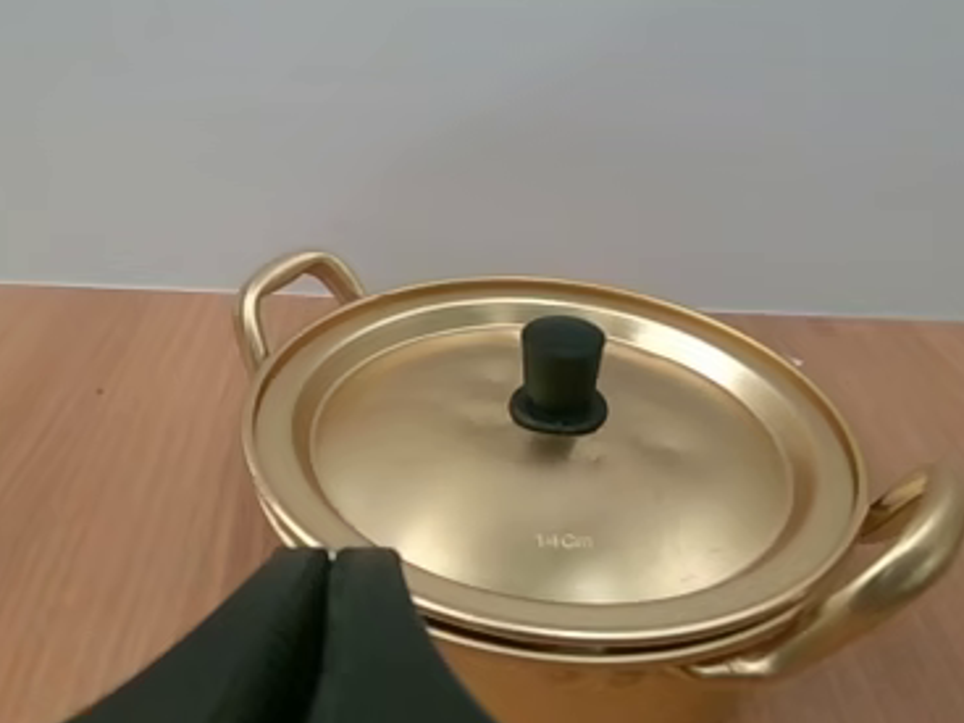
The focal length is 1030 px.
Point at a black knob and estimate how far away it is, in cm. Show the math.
Pixel: (560, 400)
Opposite edges: (558, 316), (558, 435)
Size in pixels = 435 - 316 = 119 px
Real size ~ 3.2 cm
Distance from the camera = focal length * real size / size in pixels = 1030 * 3.2 / 119 = 27.7 cm
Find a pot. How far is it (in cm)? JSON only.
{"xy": [629, 519], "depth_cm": 24.7}
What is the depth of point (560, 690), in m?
0.226
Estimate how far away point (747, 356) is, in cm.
32.0
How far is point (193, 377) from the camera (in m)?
0.435
